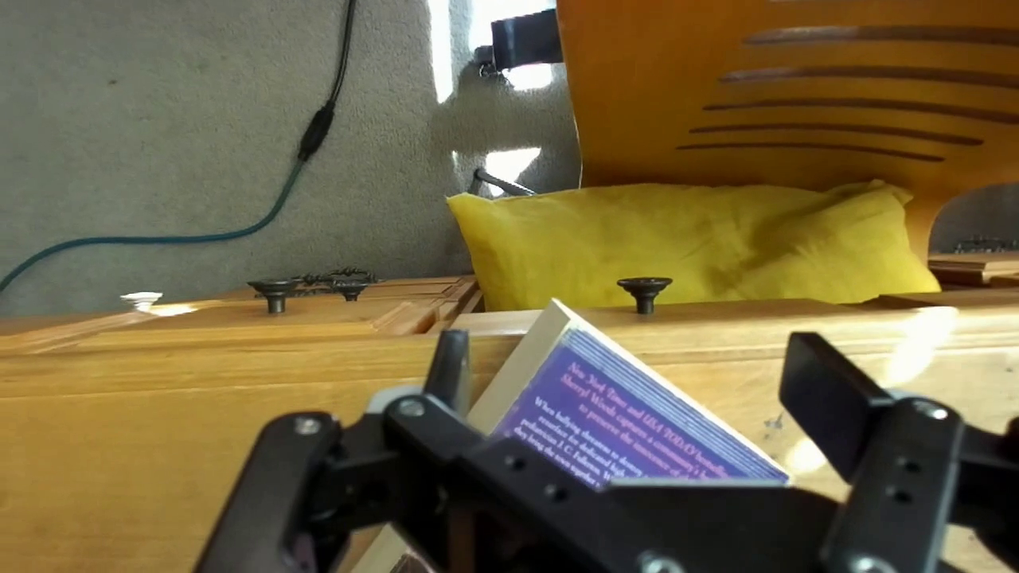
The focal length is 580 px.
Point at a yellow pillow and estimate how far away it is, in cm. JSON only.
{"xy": [692, 247], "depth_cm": 52.5}
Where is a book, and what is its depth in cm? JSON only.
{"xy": [606, 405], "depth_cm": 20.9}
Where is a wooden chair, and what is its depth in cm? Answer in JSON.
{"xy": [796, 88], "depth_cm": 36.5}
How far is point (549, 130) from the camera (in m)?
0.976
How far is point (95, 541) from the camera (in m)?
0.247
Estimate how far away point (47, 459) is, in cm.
24.4
